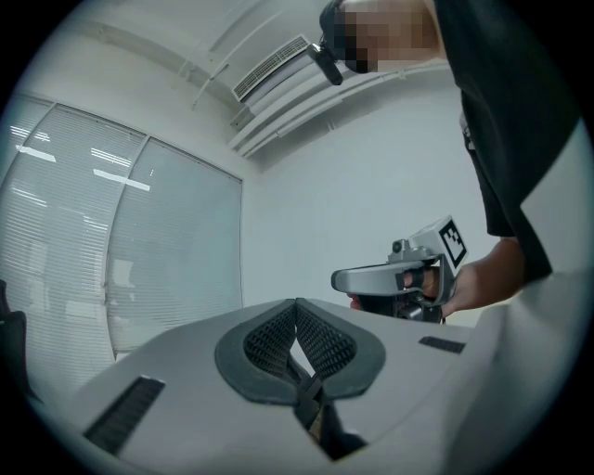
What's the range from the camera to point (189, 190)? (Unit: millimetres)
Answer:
1022 mm.
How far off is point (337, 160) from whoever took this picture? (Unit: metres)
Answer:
1.196 m or so.
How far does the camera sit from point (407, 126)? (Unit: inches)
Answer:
About 33.4 in.
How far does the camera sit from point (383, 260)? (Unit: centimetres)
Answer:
Its depth is about 85.6 cm.
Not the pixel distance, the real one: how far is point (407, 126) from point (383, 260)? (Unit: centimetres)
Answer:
Around 119.9 cm, point to point.
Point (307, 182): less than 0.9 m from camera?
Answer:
no
